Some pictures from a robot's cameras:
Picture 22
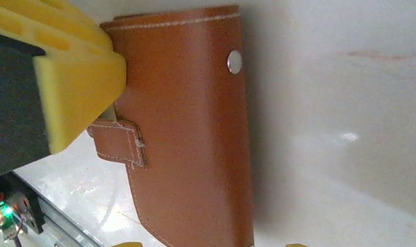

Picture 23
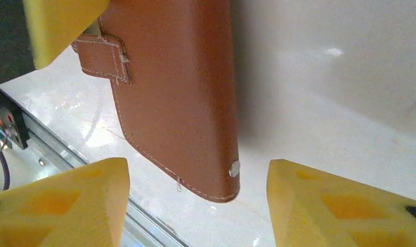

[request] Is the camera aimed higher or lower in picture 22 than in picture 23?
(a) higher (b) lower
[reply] (a)
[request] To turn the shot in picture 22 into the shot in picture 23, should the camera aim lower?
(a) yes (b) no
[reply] (a)
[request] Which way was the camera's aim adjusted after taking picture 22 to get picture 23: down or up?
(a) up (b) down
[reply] (b)
